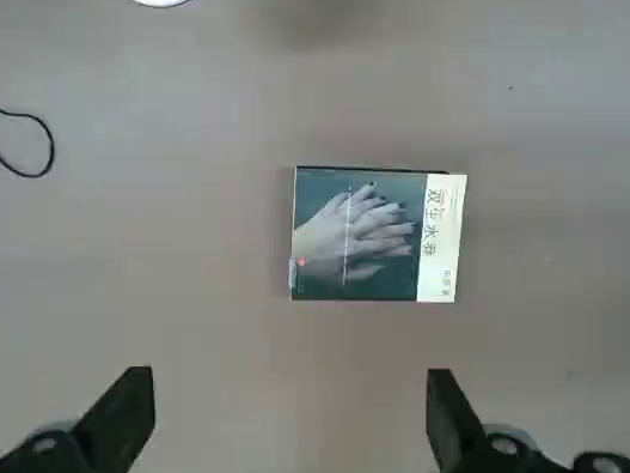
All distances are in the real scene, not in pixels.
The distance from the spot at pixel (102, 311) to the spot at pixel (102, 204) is 0.144 m.
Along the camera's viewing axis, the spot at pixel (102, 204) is 0.579 m out.
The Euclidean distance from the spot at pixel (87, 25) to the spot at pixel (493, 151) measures 0.506 m.
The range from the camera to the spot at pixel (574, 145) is 0.567 m.
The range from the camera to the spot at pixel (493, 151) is 0.570 m.
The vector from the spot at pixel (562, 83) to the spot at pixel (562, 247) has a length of 0.206 m.
